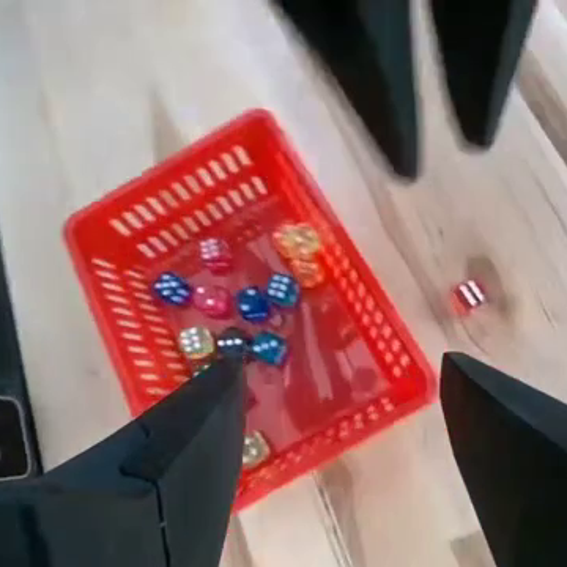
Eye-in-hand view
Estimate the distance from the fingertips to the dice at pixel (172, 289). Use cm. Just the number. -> 17.9
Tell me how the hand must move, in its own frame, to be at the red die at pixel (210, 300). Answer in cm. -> left: 5.9, down: 4.6, forward: 14.9
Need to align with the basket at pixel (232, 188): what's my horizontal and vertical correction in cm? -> left: 4.8, up: 0.7
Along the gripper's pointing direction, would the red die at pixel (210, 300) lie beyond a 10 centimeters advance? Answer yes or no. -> yes
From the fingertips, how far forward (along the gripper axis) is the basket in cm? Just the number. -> 17.6
